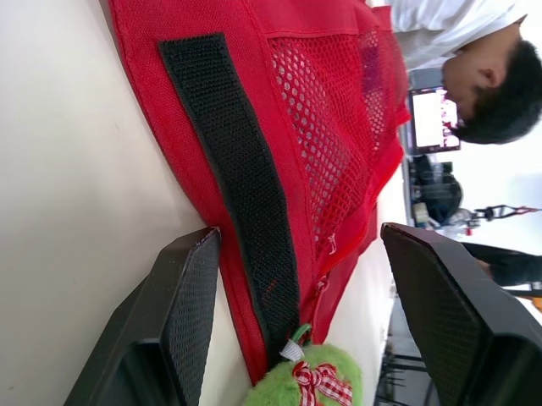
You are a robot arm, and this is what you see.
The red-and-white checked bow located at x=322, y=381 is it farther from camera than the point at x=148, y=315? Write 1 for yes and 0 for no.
1
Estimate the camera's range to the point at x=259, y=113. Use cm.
roughly 11.2 centimetres
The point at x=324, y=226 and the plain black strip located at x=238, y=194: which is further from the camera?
the point at x=324, y=226
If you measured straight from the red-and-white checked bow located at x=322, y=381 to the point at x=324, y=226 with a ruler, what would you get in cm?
roughly 5.9 centimetres
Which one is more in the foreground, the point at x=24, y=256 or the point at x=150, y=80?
the point at x=24, y=256
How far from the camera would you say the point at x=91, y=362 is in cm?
roughly 6.0 centimetres
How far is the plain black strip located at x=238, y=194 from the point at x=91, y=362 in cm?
roughly 5.9 centimetres
